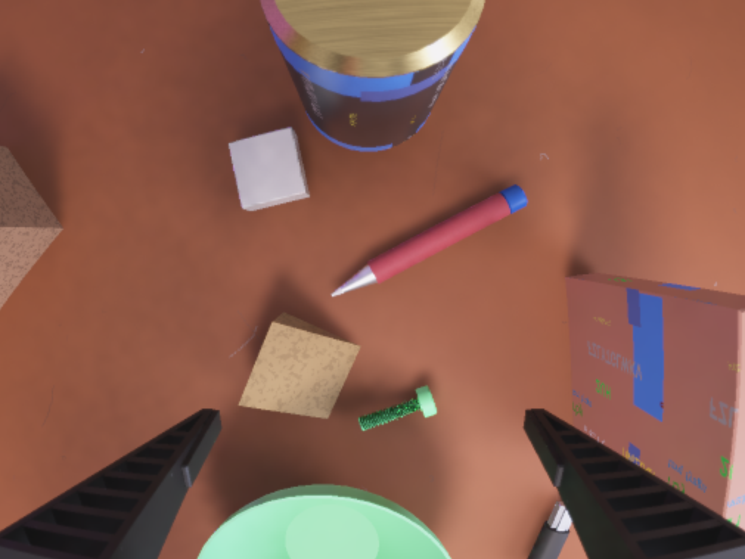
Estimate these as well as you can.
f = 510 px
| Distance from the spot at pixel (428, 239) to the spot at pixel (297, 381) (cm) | 9.3 |
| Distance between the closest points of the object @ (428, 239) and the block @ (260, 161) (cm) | 4.3 |
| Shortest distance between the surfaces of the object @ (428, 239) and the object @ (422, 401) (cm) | 5.6 |
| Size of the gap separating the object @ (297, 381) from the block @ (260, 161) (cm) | 5.4 |
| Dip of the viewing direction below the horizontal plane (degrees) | 86 |
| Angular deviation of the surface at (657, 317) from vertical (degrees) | 0 |
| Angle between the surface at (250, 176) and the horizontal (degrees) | 0 |
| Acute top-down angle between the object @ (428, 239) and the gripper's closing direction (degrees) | 28 |
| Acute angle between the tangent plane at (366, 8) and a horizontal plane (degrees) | 0 |
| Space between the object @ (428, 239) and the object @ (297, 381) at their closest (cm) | 1.8 |
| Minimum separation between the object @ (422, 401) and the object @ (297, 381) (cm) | 1.5 |
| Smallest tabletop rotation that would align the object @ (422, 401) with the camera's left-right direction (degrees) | 20 |
